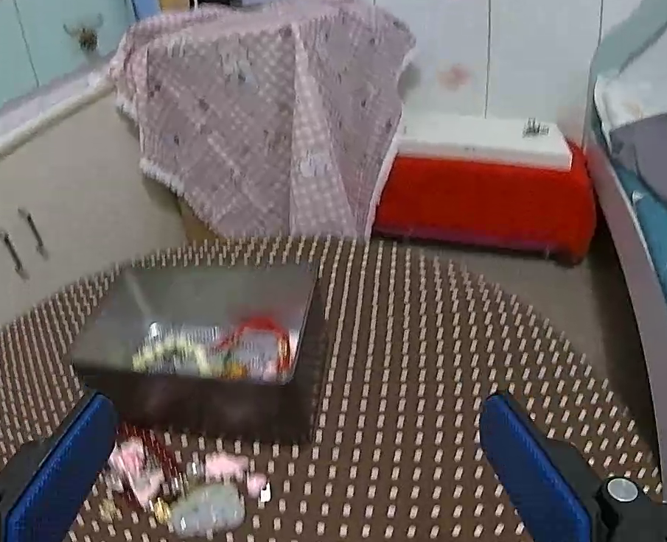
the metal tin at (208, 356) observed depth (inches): 12
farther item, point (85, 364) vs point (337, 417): point (337, 417)
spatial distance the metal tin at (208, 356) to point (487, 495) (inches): 8
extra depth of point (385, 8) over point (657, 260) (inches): 23
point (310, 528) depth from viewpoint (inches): 8
